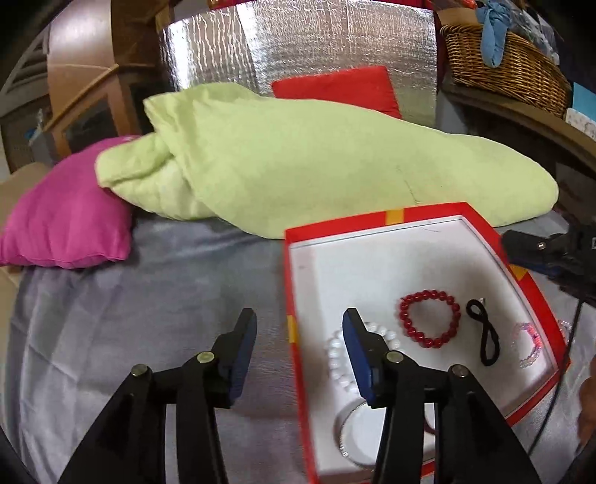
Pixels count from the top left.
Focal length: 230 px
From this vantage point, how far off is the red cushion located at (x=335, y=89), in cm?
The red cushion located at (x=335, y=89) appears at a camera distance of 59.3 cm.

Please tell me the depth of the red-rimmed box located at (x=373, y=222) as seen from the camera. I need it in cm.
The range from the camera to the red-rimmed box located at (x=373, y=222) is 26.8 cm.

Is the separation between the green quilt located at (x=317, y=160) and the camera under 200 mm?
no

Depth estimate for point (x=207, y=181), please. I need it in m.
In this image, the depth of point (x=207, y=181) is roughly 0.232 m.

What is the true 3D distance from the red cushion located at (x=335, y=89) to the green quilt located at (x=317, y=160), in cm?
The direct distance between the red cushion located at (x=335, y=89) and the green quilt located at (x=317, y=160) works out to 56.7 cm.

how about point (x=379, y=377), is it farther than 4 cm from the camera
yes

